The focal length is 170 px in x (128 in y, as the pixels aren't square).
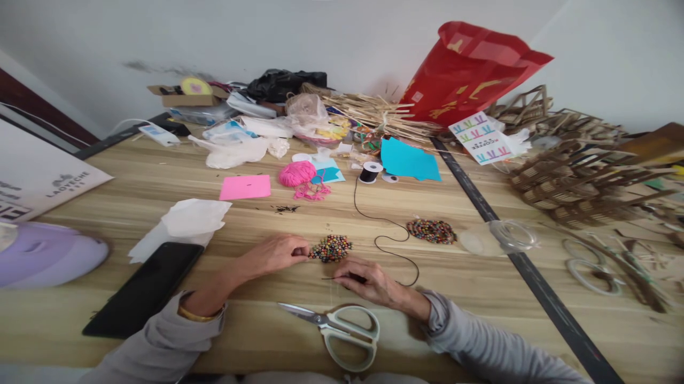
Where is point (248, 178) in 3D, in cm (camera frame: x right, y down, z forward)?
(-25.2, -6.3, 48.0)

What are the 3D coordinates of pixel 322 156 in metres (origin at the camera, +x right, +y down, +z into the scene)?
(-0.045, -0.178, 0.575)

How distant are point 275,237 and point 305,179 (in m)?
0.225

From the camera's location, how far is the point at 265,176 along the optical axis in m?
0.493

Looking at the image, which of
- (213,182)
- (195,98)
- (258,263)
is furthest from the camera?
(195,98)

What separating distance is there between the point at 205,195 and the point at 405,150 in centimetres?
69.9

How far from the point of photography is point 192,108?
23.96 inches

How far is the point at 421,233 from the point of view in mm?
407

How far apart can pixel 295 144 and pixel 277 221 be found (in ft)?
1.376

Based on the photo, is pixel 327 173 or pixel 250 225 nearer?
pixel 250 225

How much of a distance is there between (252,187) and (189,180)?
6.68 inches

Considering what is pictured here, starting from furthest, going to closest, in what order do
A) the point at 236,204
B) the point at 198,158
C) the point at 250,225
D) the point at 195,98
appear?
the point at 195,98 → the point at 198,158 → the point at 236,204 → the point at 250,225

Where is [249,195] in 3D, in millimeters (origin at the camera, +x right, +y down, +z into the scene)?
(-225, 1, 436)

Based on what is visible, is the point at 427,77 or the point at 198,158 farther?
the point at 427,77

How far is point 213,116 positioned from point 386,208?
723 millimetres

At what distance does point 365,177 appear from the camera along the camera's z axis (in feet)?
1.667

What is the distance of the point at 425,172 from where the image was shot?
0.609 meters

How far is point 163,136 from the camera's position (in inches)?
20.79

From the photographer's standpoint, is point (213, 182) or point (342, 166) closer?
point (213, 182)

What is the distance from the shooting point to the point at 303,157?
22.12 inches

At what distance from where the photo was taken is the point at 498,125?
75.9 centimetres

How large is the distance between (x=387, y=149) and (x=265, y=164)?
1.458 ft

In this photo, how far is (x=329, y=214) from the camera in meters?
0.417
